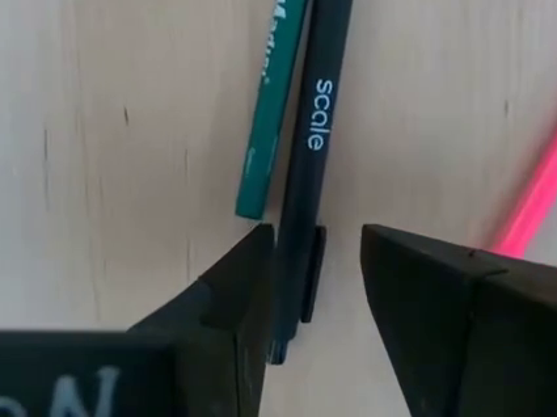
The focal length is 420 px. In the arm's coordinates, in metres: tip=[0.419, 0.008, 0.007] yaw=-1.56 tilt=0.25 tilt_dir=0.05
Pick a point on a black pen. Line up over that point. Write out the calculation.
Black pen: pixel (300, 248)
Where the gripper would land: (312, 243)
Gap right in the picture ≈ -0.003 m
Gap up in the picture ≈ -0.001 m
Picture right, in the arm's axes = (cos(yaw), sin(yaw)) = (cos(-1.56), sin(-1.56)) = (0.011, -1.000)
Picture up, in the arm's axes = (-sin(yaw), cos(yaw)) = (1.000, 0.011)
Move = gap right × picture right + gap up × picture up = -0.003 × (0.011, -1.000) + (-0.001) × (1.000, 0.011) = (-0.001, 0.003) m
Target = tip + move = (0.419, 0.008) + (-0.001, 0.003) = (0.418, 0.011) m
Distance to move = √((-0.001)² + 0.003²) = 0.003 m
Lined up to begin with (within 0.02 m)? 0.003 < 0.02, so yes
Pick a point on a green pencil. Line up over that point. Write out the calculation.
Green pencil: pixel (253, 199)
Where the gripper would land: (312, 243)
Gap right in the picture ≈ -0.016 m
Gap up in the picture ≈ 0.012 m
Picture right, in the arm's axes = (cos(yaw), sin(yaw)) = (cos(-1.56), sin(-1.56)) = (0.011, -1.000)
Picture up, in the arm's axes = (-sin(yaw), cos(yaw)) = (1.000, 0.011)
Move = gap right × picture right + gap up × picture up = -0.016 × (0.011, -1.000) + 0.012 × (1.000, 0.011) = (0.012, 0.016) m
Target = tip + move = (0.419, 0.008) + (0.012, 0.016) = (0.431, 0.024) m
Distance to move = √(0.012² + 0.016²) = 0.02000 m
Lined up to begin with (within 0.02 m)? 0.02000 ≥ 0.02, so no
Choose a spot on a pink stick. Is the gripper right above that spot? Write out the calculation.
Pink stick: pixel (541, 194)
Where the gripper would land: (312, 243)
Gap right in the picture ≈ 0.065 m
Gap up in the picture ≈ 0.012 m
Picture right, in the arm's axes = (cos(yaw), sin(yaw)) = (cos(-1.56), sin(-1.56)) = (0.011, -1.000)
Picture up, in the arm's axes = (-sin(yaw), cos(yaw)) = (1.000, 0.011)
Move = gap right × picture right + gap up × picture up = 0.065 × (0.011, -1.000) + 0.012 × (1.000, 0.011) = (0.013, -0.065) m
Target = tip + move = (0.419, 0.008) + (0.013, -0.065) = (0.432, -0.057) m
Distance to move = √(0.013² + (-0.065)²) = 0.066 m
Lined up (within 0.02 m)? 0.066 ≥ 0.02, so no
